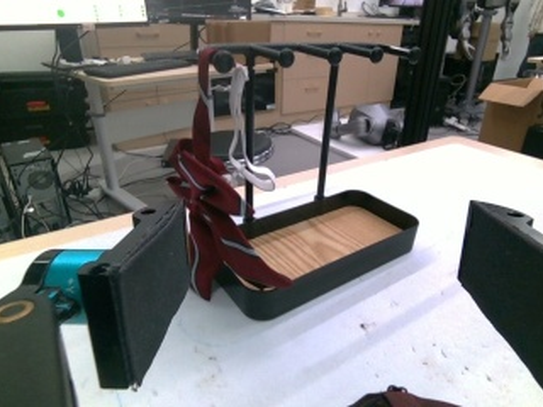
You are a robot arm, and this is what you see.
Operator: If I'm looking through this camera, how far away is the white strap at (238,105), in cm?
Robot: about 25.9 cm
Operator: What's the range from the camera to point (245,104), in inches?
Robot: about 12.2 in
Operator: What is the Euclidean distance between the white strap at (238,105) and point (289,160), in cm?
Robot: about 221.1 cm
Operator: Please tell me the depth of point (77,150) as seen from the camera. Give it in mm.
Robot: about 2571 mm
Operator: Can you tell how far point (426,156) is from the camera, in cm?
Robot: about 62.2 cm
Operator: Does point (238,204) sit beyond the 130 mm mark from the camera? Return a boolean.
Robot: true
